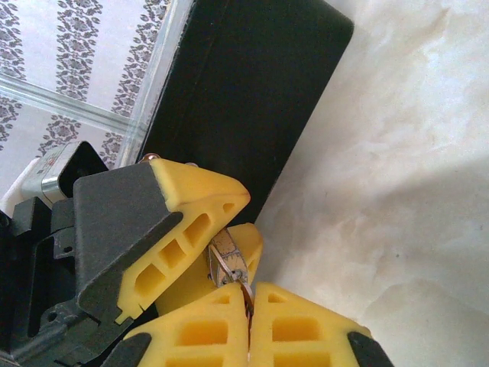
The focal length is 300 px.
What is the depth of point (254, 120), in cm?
17.0
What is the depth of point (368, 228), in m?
0.124
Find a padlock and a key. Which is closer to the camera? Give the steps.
Padlock: at (228, 260), depth ≈ 11.4 cm
Key: at (247, 290), depth ≈ 8.5 cm
Compare the depths: 8.5 < 11.4
Closer: key
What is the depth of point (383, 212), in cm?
12.0
